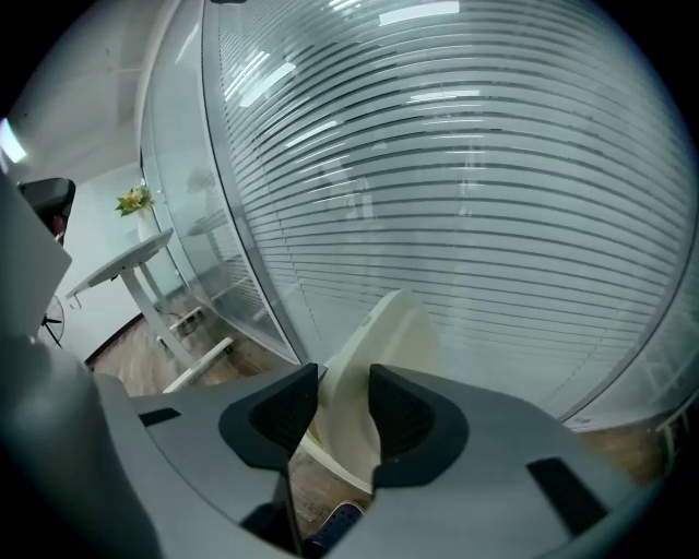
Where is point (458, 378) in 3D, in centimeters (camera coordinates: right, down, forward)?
(26.7, 24.6, 32.7)

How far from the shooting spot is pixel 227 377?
67.5 centimetres

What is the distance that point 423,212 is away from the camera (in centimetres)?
20.4

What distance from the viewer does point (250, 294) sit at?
23.95 inches

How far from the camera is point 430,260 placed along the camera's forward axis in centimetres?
23.4

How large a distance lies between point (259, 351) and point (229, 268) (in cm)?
51.0

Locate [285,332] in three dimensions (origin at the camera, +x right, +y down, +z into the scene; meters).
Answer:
(-0.255, 0.215, 0.614)

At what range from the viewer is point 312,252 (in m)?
0.35

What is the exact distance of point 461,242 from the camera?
7.77 inches

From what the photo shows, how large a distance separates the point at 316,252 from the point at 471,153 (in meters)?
0.31

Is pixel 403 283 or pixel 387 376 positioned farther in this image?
pixel 403 283

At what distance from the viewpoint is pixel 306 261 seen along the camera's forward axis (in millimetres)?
383

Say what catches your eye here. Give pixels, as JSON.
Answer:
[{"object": "lid", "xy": [382, 326]}]

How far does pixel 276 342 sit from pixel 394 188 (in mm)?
825

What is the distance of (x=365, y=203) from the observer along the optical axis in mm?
239

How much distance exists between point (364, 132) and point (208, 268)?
1.03 metres

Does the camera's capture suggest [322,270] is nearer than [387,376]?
No

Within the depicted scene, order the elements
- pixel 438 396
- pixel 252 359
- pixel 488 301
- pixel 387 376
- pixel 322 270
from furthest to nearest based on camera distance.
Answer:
pixel 252 359 > pixel 322 270 > pixel 488 301 > pixel 387 376 > pixel 438 396
